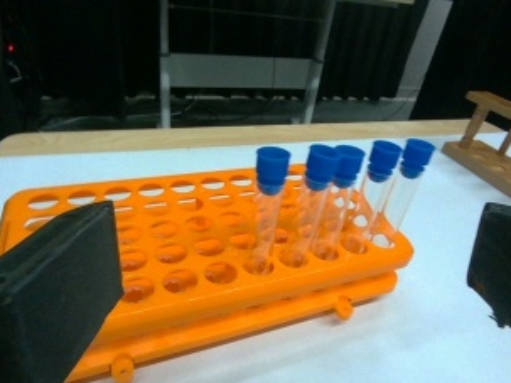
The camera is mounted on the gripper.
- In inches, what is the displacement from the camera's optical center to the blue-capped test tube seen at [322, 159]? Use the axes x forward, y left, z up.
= (6.8, -1.2, 0.8)
